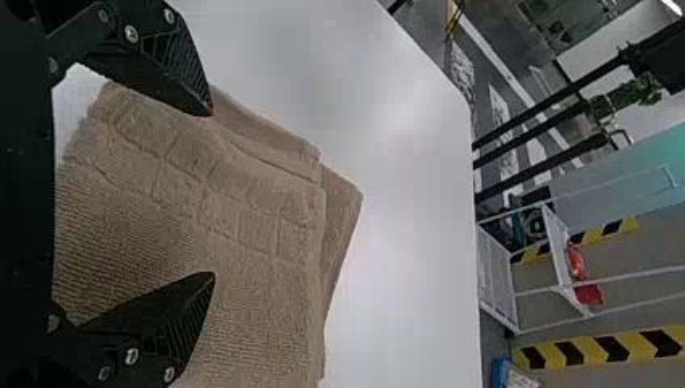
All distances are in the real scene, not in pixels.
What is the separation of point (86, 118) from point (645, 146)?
9.382ft

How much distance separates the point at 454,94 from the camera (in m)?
0.735

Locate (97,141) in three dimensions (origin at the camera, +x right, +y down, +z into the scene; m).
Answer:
(-0.153, -0.031, 0.212)

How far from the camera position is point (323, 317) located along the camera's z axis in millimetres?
275

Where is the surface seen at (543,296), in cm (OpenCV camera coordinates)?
(114.9, 61.1, 204.3)

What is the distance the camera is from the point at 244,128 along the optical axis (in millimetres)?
291

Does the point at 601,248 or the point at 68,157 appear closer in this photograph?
the point at 68,157

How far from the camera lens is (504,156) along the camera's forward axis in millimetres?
3479

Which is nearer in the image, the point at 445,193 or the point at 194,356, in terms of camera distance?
the point at 194,356

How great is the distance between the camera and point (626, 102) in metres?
8.154

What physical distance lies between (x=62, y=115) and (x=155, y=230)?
9.6 cm

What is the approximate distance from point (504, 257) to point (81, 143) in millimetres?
2431

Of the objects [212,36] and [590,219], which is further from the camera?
[590,219]

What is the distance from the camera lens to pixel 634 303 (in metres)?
1.645

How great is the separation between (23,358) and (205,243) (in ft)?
0.485

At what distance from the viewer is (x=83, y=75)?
0.243 metres

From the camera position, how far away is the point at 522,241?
7.943 ft

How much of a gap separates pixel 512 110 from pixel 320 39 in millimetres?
4628

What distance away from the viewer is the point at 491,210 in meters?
2.645

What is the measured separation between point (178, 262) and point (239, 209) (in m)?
0.058

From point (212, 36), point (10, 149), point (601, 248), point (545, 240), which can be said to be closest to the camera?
point (10, 149)

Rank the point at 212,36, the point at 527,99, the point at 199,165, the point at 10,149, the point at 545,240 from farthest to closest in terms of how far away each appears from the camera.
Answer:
the point at 527,99, the point at 545,240, the point at 212,36, the point at 199,165, the point at 10,149

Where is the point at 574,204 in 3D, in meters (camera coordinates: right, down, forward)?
(1.474, 0.078, 2.265)
